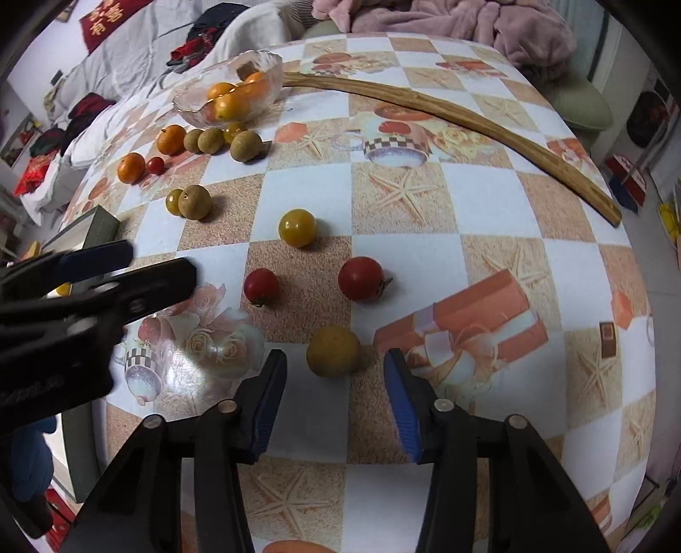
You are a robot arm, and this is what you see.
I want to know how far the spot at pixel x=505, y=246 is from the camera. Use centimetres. roughly 13.7 cm
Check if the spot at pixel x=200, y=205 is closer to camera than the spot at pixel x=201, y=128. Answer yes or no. yes
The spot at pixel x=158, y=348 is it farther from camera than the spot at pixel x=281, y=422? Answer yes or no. yes
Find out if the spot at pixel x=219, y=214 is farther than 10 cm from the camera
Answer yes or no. yes
